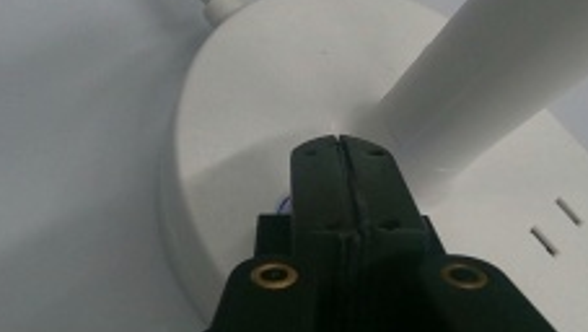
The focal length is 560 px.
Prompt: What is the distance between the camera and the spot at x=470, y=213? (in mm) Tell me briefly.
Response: Maybe 128 mm.

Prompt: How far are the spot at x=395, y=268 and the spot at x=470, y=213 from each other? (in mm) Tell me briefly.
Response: Around 58 mm, point to point.

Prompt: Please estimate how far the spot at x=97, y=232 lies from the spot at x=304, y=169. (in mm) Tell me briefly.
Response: My estimate is 62 mm.

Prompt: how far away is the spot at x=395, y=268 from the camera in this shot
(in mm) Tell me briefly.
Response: The depth is 77 mm.

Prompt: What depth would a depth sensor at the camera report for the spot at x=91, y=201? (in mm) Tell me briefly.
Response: 133 mm.

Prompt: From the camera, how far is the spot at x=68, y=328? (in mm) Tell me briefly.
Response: I'd estimate 121 mm.

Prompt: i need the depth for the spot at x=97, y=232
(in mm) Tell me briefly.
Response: Around 131 mm.

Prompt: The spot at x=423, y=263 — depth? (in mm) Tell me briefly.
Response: Approximately 75 mm.

